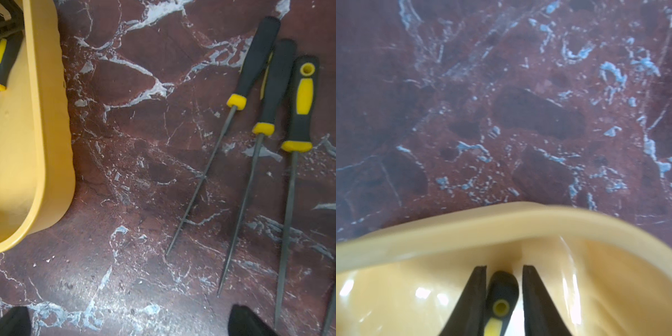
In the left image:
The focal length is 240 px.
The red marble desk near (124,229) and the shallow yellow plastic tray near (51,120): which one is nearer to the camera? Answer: shallow yellow plastic tray
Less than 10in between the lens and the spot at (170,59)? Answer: yes
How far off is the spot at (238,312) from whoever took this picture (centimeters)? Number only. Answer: 9.3
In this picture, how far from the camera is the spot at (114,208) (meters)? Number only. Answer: 0.201
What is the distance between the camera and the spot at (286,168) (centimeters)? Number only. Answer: 19.1
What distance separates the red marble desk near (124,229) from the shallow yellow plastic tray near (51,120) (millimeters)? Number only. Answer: 101
